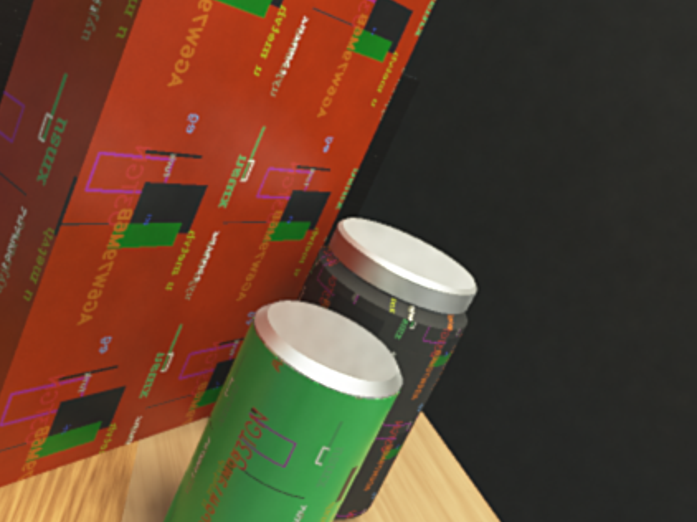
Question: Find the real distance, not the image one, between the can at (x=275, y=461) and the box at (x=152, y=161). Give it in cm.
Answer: 13cm.

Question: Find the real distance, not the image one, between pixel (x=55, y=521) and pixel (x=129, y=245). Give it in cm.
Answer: 12cm.

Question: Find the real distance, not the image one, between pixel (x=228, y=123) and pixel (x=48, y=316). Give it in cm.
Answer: 11cm.

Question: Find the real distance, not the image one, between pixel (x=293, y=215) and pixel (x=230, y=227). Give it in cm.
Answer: 5cm.

